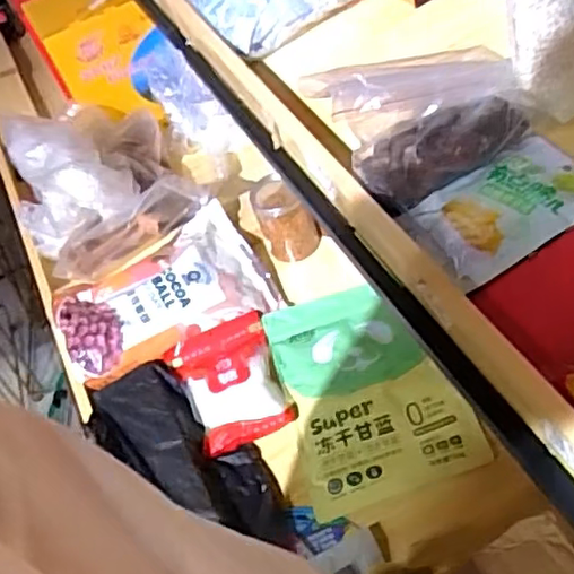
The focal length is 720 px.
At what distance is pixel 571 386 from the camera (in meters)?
0.441

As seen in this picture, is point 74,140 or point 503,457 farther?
point 74,140

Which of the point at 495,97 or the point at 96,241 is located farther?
the point at 96,241

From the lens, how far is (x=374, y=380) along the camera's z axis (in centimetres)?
95.1

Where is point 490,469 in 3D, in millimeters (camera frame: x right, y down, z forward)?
(246, 220, 843)

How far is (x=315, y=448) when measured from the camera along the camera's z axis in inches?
36.13

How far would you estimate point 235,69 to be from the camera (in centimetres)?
77.8

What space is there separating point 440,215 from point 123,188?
2.364 feet

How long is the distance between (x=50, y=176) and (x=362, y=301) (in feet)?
1.707

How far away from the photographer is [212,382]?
0.993 metres

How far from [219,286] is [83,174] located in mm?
283

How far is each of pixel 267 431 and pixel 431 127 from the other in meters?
0.492

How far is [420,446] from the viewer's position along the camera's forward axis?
88.7cm

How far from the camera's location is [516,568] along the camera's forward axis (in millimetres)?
540

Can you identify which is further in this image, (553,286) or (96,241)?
(96,241)

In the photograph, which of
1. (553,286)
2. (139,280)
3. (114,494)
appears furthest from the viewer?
(139,280)

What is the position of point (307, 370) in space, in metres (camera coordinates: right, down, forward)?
(0.031, 0.116, 0.996)

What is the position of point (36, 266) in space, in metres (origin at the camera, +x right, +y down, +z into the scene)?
(-0.420, -0.035, 1.252)

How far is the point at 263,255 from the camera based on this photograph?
3.805 ft

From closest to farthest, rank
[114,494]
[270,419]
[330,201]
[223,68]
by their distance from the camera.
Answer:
[114,494]
[330,201]
[223,68]
[270,419]

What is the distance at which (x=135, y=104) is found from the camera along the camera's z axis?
4.519ft

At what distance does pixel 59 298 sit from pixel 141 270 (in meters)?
0.128

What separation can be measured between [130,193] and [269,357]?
380 millimetres
